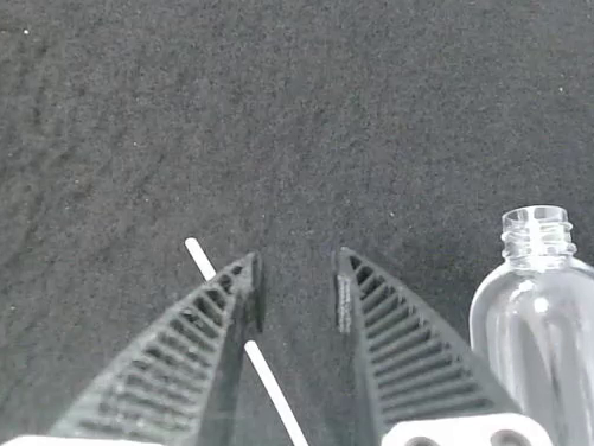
[request] Depth to the uncapped bottle at pixel 553,329, please. (in mm) Answer in JSON.
[reply] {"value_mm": 125}
[request] Range to the thin white tube at pixel 280,400 (mm)? Answer in JSON.
[reply] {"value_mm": 164}
[request] Point 518,30 is how far from the camera (mm)? Answer in JSON.
[reply] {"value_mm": 200}
[request] Need the closer of point 178,431 and point 260,249 to the camera. Answer in JSON.
[reply] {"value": "point 178,431"}
[request] Quick one: depth of point 215,140 (mm)? Answer in JSON.
[reply] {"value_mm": 189}
[request] depth of point 452,368
(in mm) Answer in JSON.
[reply] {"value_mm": 94}
